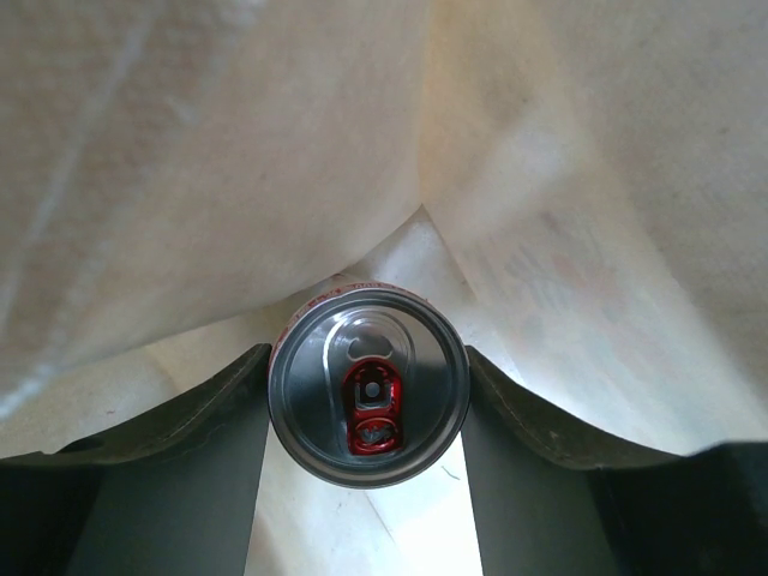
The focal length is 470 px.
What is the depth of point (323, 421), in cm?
12.1
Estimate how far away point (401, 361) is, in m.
0.123
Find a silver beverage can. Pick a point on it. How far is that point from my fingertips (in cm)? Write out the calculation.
Where the fingertips would meet: at (367, 353), depth ≈ 14.9 cm
Silver beverage can: at (369, 365), depth ≈ 12.1 cm
Ahead = object depth - fingertip depth = 12.1 - 14.9 = -2.8 cm
Right of the fingertips ≈ 0.2 cm
Down from the fingertips ≈ 0.0 cm
Distance = √(ahead² + right² + down²) = √((-2.8)² + 0.2² + 0.0²) = 2.8 cm
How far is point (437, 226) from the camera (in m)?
0.233
